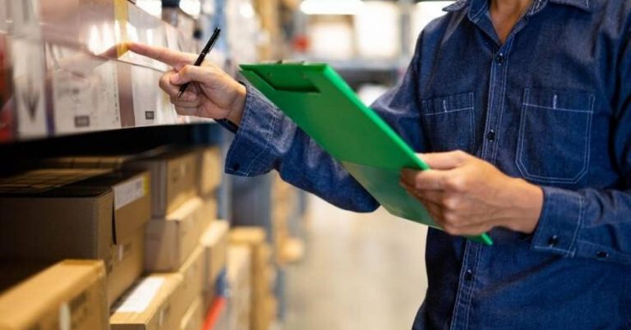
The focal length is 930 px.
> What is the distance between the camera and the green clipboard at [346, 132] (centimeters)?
95.8 cm
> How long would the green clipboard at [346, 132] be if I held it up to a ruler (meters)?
0.320 m
